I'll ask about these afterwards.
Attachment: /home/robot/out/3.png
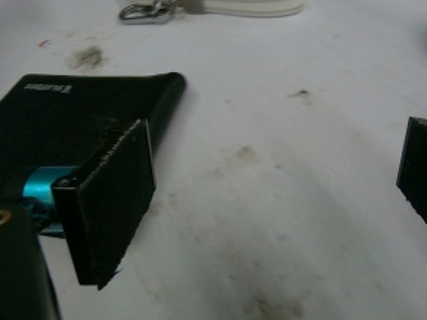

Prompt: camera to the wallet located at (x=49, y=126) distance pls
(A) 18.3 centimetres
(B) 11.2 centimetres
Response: A

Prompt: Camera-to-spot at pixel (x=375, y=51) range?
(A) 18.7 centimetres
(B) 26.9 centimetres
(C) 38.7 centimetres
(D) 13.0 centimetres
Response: A

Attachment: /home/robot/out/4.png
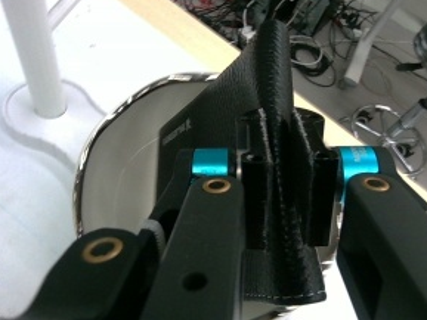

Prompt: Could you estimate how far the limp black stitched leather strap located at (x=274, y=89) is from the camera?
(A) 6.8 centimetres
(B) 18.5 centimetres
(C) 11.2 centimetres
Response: C

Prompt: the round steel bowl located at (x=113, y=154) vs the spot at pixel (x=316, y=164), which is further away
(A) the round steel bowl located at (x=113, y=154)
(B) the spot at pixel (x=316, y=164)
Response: A

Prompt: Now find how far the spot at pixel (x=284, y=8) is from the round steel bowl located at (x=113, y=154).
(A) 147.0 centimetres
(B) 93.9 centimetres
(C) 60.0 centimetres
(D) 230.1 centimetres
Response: A

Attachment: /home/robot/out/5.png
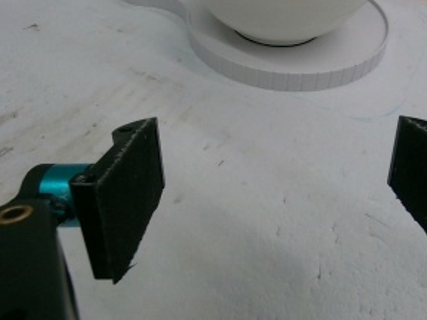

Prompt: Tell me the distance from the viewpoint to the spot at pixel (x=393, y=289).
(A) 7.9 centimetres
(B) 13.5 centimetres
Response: B

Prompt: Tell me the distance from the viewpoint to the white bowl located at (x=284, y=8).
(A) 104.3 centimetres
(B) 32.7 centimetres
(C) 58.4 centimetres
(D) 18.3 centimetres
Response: D

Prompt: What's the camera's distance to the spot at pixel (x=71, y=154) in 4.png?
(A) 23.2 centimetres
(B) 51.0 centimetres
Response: A

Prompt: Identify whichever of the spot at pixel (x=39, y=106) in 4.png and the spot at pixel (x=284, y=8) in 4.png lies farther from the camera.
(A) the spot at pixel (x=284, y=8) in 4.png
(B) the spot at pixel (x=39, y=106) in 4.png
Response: A

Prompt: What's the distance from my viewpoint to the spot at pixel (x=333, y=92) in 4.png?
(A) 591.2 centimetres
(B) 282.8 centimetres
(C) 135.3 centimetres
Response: C

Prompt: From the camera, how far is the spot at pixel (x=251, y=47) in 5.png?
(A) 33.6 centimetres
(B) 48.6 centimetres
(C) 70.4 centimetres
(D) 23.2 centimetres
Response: D

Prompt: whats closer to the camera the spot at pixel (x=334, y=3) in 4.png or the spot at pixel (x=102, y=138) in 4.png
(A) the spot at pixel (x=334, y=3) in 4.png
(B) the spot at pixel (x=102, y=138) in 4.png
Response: B

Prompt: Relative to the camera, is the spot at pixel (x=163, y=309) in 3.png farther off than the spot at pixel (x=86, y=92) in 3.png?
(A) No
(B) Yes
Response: A

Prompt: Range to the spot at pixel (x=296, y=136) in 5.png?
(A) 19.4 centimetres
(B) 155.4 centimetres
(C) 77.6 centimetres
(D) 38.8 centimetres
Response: A

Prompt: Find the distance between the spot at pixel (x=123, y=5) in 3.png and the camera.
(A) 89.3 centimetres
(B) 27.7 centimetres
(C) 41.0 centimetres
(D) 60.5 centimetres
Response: B

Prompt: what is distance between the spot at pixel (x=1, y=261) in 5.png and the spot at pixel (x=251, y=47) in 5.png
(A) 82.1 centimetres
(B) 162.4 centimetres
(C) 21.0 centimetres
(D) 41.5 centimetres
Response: C

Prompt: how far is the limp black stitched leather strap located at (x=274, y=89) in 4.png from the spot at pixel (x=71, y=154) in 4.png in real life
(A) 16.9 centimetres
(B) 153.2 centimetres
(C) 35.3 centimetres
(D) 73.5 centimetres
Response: A

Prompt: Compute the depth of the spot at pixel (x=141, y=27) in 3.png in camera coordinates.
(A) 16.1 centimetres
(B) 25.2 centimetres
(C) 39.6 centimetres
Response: B

